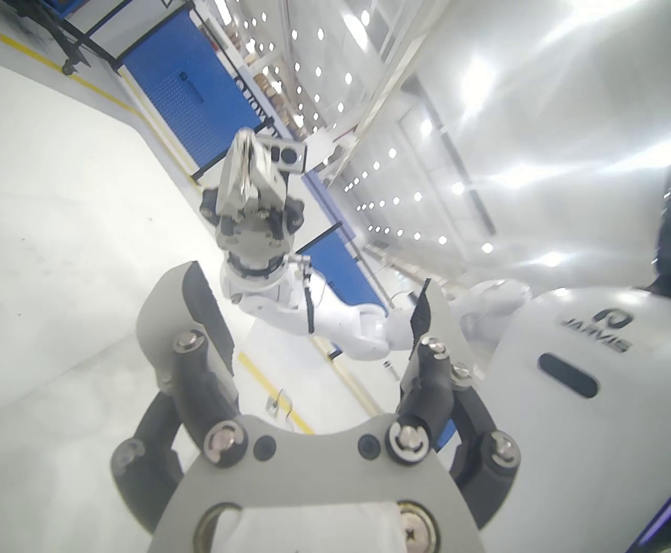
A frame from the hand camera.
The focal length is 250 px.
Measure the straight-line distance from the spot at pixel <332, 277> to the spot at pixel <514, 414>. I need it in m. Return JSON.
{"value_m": 3.19}
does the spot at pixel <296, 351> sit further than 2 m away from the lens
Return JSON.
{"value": true}
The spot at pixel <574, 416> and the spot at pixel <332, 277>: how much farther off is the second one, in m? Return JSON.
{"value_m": 3.24}
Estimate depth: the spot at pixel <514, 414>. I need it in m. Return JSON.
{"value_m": 0.29}
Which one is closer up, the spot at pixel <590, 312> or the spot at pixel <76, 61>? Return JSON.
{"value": "spot at pixel <590, 312>"}
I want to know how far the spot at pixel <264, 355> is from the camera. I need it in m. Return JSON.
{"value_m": 2.17}
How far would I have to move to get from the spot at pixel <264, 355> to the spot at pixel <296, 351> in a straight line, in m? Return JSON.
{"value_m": 0.85}
